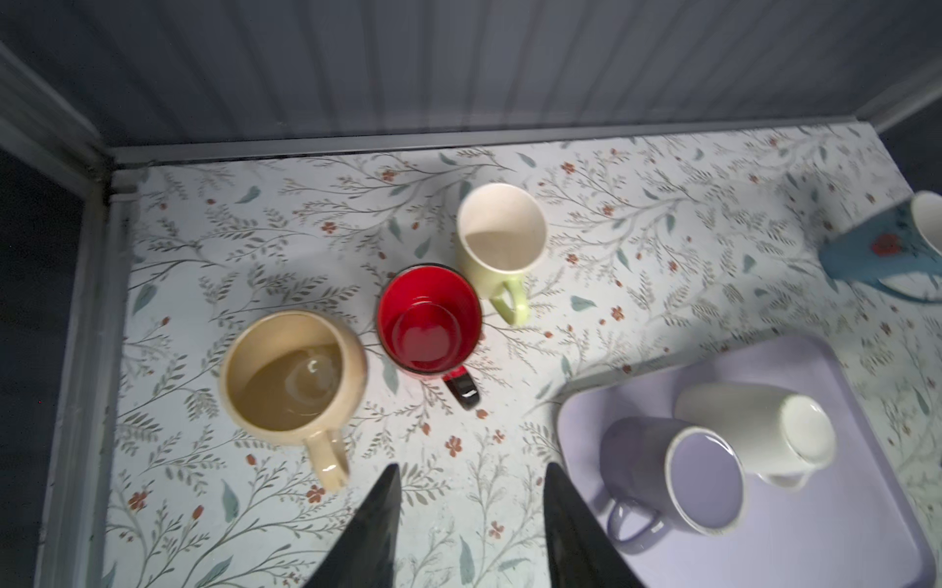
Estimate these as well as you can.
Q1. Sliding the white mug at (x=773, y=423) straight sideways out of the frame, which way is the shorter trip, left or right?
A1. Right

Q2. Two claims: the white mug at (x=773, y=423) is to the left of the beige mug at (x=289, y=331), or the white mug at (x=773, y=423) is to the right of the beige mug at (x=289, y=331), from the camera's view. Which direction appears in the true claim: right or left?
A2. Right

